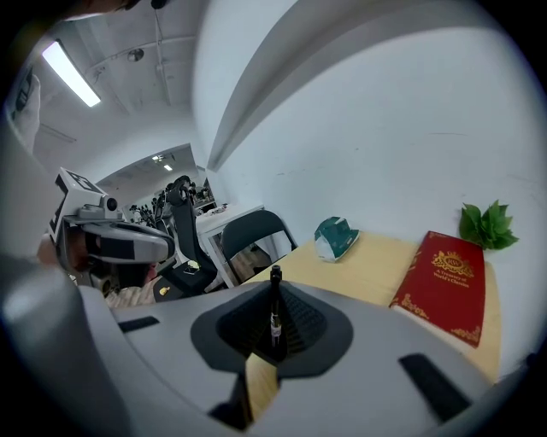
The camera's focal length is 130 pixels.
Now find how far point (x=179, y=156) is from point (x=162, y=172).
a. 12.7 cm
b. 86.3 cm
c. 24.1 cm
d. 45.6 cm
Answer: b. 86.3 cm
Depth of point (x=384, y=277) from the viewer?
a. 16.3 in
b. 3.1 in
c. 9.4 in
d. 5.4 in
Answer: c. 9.4 in
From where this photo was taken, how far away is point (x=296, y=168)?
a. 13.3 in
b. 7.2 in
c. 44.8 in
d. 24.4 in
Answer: d. 24.4 in
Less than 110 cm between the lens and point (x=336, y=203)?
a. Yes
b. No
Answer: a. Yes
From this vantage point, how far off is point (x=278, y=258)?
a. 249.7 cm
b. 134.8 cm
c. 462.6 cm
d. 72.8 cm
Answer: b. 134.8 cm
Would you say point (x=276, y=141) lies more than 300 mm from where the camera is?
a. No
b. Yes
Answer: b. Yes
